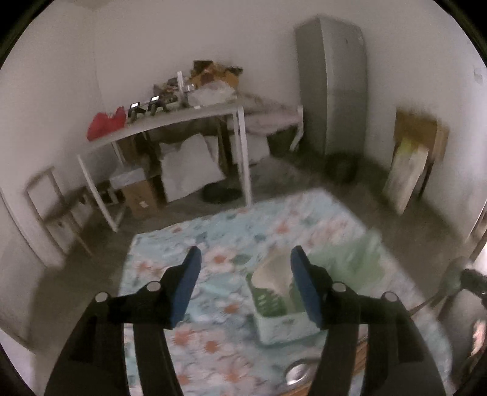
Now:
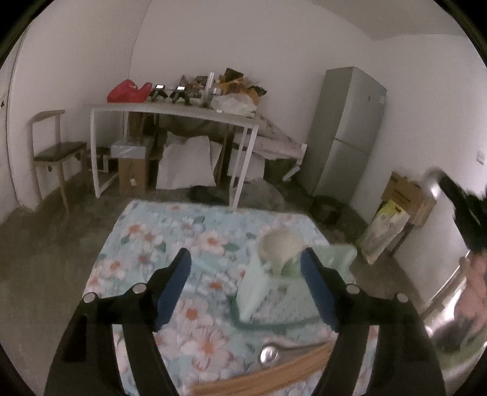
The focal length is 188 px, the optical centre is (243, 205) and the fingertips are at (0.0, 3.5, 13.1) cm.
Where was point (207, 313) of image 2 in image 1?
[227, 342]
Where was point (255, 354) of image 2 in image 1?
[283, 374]
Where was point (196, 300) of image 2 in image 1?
[213, 331]
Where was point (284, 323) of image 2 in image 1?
[311, 333]
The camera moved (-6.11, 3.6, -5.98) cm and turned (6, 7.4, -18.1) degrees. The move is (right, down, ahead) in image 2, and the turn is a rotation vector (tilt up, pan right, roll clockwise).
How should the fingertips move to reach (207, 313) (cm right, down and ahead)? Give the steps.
In image 1: (227, 342)
Lens distortion: too large to triangulate
Estimated depth ≈ 25.5 cm
Right of the camera ≈ -5.6 cm
Down from the camera ≈ 17.0 cm
From the fingertips = (right, down, depth) − fingertips = (-5.6, 17.0, 25.5) − (0.0, 3.5, 13.1) = (-5.6, 13.5, 12.4) cm
If I closed now, would that point be between the fingertips? no
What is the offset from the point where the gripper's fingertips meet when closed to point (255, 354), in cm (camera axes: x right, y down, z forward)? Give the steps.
In image 1: (283, 374)
Lens distortion: too large to triangulate
Estimated depth ≈ 21.3 cm
Right of the camera ≈ 1.8 cm
Down from the camera ≈ 22.1 cm
From the fingertips = (right, down, depth) − fingertips = (1.8, 22.1, 21.3) − (0.0, 3.5, 13.1) = (1.8, 18.6, 8.2) cm
If I closed now, would that point be between the fingertips? no
